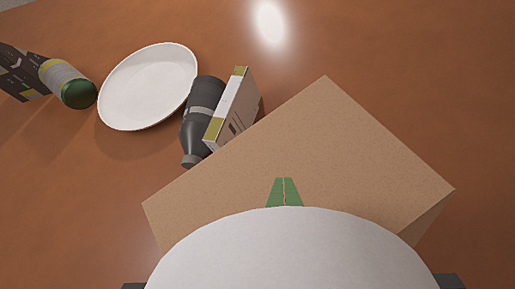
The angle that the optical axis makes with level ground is 56°.
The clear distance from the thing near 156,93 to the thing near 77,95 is 0.6 inches.
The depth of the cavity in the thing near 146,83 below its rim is 0.8 inches.
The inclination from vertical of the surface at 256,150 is 90°.
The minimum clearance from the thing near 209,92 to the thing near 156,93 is 0.5 inches.
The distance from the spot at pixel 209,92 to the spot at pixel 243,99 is 2.5 inches.
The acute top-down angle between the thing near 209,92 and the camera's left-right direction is 83°.
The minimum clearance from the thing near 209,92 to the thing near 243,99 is 0.6 inches.
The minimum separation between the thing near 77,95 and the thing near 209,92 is 9.2 inches.
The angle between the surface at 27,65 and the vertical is 0°.
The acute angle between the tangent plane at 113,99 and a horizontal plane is 23°.
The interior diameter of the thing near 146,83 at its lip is 8.0 inches.
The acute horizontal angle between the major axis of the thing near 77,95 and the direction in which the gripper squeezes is 42°.
